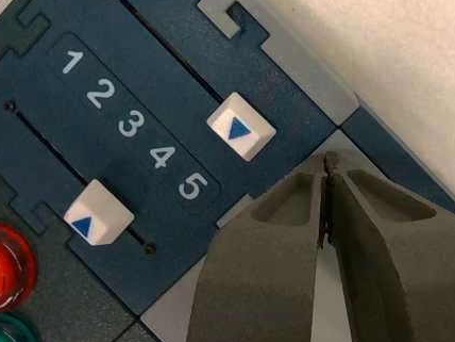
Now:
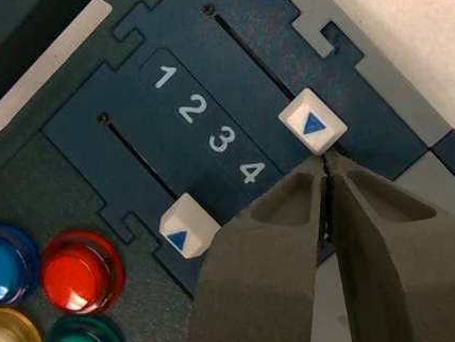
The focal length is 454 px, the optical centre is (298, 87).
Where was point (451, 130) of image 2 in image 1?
[359, 106]
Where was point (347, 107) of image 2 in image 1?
[254, 88]
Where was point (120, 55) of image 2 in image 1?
[26, 41]
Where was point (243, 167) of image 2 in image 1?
[154, 152]
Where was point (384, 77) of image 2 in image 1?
[291, 55]
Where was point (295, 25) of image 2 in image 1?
[200, 5]
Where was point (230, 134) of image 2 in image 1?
[139, 119]
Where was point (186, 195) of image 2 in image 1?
[95, 181]
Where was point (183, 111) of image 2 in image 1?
[91, 96]
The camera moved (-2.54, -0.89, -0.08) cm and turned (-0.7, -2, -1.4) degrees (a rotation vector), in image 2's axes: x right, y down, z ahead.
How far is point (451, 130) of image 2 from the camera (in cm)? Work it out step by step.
Same point in image 1: (359, 106)
Lens distortion: small
Corrected for the turn = (359, 106) rotated by (0.7, 2, 1.4) degrees = (375, 102)
Shift in x = 375 − 451 = -76 px
Pixels from centre = 375 − 298 = 77 px
Depth = (focal length × move right − pixels from centre × move ahead) ÷ shift = (454 × (-2.54) − 77 × (-0.08)) ÷ (-76) = (-1153.16 − (-6.16)) ÷ (-76) = -1147 ÷ (-76) = 15.1 cm
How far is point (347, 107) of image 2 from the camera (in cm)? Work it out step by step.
Same point in image 1: (254, 88)
Lens distortion: small
Corrected for the turn = (254, 88) rotated by (0.7, 2, 1.4) degrees = (270, 82)
Shift in x = 270 − 347 = -77 px
Pixels from centre = 270 − 298 = -28 px
Depth = (focal length × move right − pixels from centre × move ahead) ÷ shift = (454 × (-2.54) − (-28) × (-0.08)) ÷ (-77) = (-1153.16 − 2.24) ÷ (-77) = -1155.4 ÷ (-77) = 15.0 cm
